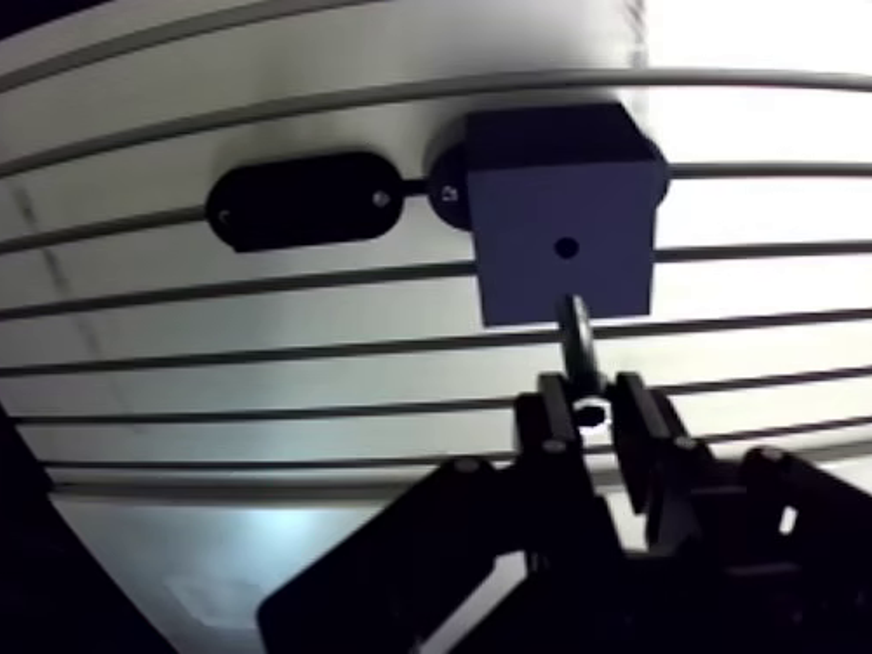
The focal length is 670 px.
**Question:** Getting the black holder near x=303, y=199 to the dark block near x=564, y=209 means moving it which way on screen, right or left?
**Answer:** right

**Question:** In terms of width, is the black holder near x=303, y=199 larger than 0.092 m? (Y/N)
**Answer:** N

